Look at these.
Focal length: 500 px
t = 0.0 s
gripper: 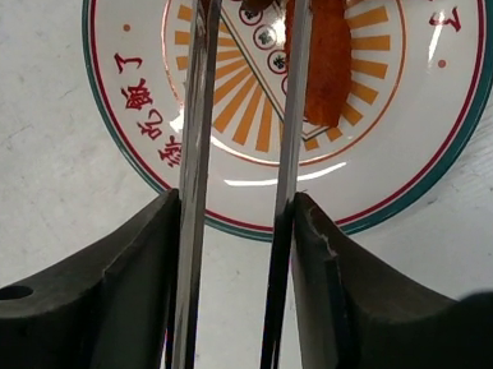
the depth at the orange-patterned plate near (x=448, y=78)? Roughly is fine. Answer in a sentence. The z-distance from the camera to the orange-patterned plate near (x=448, y=78) is 22 centimetres.
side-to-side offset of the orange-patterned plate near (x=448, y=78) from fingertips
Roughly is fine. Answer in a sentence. The left/right displacement of the orange-patterned plate near (x=448, y=78) relative to the tool tip is 9 centimetres right.
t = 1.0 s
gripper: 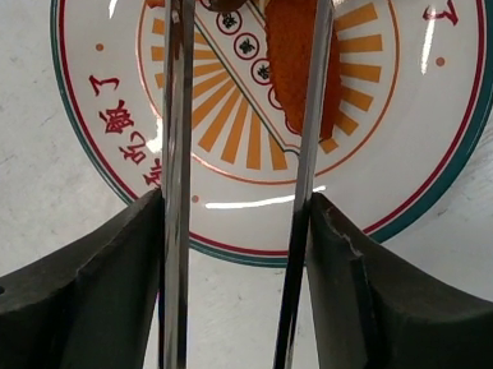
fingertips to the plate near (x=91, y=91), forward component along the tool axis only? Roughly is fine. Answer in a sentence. The along-axis distance from the fingertips to the plate near (x=91, y=91) works out to 10 centimetres.
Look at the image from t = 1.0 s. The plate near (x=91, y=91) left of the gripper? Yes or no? Yes.
